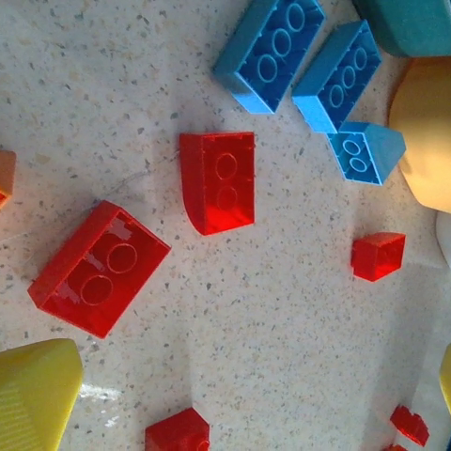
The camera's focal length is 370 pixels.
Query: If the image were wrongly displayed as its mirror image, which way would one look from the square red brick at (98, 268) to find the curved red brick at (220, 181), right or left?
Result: left
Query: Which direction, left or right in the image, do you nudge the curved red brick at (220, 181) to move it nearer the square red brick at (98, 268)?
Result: left
